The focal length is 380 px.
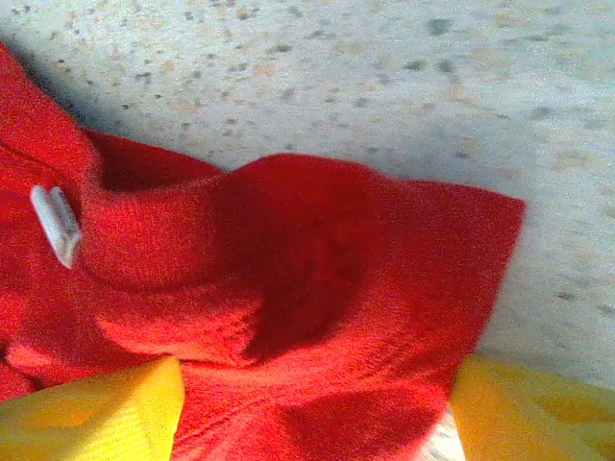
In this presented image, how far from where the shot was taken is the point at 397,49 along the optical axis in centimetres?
8.7

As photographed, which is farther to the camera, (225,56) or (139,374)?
(225,56)

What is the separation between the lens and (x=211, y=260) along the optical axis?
88mm

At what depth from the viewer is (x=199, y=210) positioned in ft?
0.277

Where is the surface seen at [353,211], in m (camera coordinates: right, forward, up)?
(0.010, 0.086, 0.005)

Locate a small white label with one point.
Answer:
[57, 224]

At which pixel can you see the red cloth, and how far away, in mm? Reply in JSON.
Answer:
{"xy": [317, 279], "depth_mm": 93}

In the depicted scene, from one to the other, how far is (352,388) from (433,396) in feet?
0.067

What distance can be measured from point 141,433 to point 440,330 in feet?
0.218

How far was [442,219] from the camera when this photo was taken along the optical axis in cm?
8.1

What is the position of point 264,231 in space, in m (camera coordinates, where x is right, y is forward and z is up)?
(-0.011, 0.091, 0.001)

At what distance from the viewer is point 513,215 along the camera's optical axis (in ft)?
0.263

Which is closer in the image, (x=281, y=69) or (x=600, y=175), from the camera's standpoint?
(x=600, y=175)

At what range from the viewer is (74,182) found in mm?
114

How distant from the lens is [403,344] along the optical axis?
0.086 m

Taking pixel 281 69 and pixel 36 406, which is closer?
pixel 36 406

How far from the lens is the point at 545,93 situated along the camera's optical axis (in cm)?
7.8

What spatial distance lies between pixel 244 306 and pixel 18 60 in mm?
122

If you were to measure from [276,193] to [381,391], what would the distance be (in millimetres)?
57
